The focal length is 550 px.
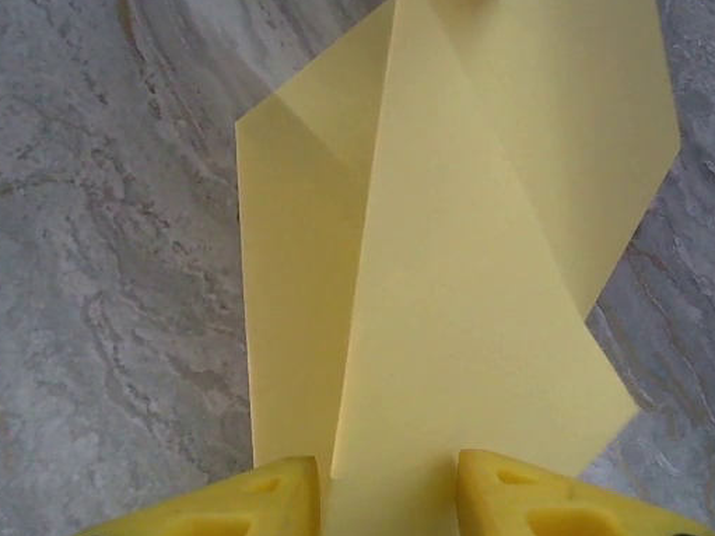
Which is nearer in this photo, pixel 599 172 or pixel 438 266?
pixel 438 266

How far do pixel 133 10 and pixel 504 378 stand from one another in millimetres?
120

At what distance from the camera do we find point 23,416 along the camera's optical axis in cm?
10.0

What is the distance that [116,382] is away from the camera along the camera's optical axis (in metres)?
0.106

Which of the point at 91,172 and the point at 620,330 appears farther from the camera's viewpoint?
the point at 620,330

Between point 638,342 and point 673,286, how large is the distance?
0.078 feet

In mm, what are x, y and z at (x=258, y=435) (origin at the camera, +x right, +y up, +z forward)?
(-20, -33, 109)

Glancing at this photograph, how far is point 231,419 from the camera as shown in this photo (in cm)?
11.0

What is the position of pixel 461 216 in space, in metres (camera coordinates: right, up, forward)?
(0.017, 0.009, 0.091)

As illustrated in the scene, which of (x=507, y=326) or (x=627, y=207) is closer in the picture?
(x=507, y=326)

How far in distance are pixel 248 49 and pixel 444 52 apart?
0.067 metres

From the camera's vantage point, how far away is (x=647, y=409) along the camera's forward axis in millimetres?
137

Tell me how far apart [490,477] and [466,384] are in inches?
0.65

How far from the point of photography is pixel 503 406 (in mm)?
95

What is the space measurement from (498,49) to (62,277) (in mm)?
94

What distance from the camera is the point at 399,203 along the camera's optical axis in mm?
85

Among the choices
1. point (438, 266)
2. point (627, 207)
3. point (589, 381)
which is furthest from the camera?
point (627, 207)

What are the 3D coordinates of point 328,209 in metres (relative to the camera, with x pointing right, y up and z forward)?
(-0.006, 0.013, 0.122)

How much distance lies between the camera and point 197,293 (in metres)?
0.116

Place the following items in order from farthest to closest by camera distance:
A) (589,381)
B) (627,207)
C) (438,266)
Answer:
(627,207) → (589,381) → (438,266)

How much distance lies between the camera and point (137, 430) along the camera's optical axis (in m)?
0.105

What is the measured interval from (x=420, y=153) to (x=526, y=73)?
0.034 m

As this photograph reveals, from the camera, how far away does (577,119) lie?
11.7 centimetres
